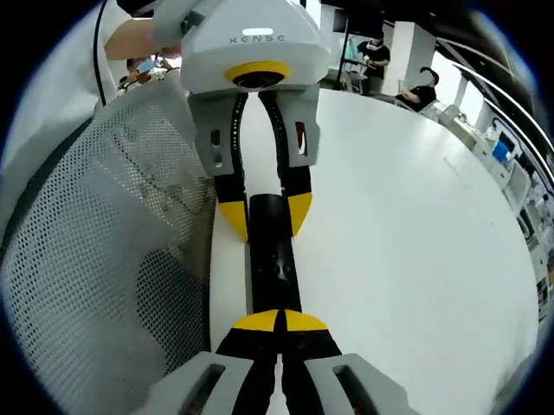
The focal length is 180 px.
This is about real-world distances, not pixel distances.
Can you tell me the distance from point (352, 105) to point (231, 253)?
0.588 meters

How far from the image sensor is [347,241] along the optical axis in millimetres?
180

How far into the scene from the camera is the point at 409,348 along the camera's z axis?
110mm

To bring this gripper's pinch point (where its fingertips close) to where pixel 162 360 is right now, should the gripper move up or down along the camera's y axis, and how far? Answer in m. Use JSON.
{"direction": "down", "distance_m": 0.073}

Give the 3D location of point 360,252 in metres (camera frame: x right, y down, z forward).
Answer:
(0.084, 0.029, 0.172)

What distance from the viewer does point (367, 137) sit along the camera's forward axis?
1.061 ft

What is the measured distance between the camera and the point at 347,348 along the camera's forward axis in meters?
0.118

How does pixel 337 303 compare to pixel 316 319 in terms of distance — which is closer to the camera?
pixel 316 319

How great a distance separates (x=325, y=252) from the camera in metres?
0.172

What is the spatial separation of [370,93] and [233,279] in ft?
8.284

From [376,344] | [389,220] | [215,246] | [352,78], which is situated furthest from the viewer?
[352,78]

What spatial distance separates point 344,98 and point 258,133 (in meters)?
0.457

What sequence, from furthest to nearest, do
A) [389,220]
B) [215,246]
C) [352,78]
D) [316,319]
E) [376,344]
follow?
[352,78] → [389,220] → [215,246] → [376,344] → [316,319]

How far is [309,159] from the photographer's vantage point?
138 millimetres

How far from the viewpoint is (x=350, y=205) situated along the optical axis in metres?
0.208

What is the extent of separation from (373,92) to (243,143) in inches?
93.16

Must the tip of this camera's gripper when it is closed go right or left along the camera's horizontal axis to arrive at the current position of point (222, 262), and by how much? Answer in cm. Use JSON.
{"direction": "left", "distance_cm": 6.3}

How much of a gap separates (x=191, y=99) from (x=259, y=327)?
0.151m

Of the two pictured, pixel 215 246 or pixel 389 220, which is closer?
pixel 215 246

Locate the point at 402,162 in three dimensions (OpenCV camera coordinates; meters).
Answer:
(0.239, -0.116, 0.279)

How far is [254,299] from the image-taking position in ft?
0.462

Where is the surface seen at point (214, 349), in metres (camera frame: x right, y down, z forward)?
(-0.051, 0.102, 0.116)

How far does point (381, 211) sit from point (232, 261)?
0.606ft

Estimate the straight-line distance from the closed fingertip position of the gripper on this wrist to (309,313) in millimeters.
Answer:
27

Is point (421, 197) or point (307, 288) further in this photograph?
point (421, 197)

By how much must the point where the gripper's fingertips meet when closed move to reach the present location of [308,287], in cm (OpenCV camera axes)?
(1.6, 0.1, 2.4)

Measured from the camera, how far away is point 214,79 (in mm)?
65
